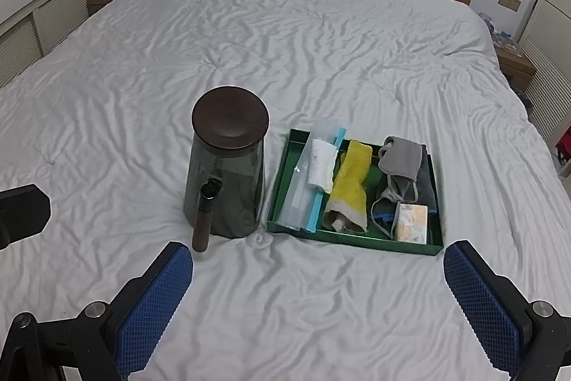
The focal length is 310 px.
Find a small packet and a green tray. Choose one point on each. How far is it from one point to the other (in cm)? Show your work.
Small packet: pixel (411, 224), depth ≈ 48.6 cm
Green tray: pixel (353, 239), depth ≈ 46.7 cm
Difference across the image ≈ 9.9 cm
Depth difference = 48.6 - 46.7 = 1.9 cm
Total distance = √(difference across the image² + depth difference²) = √(9.9² + 1.9²) = 10.1 cm
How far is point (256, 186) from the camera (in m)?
0.415
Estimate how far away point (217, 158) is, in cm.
32.9
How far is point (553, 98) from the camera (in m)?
1.375
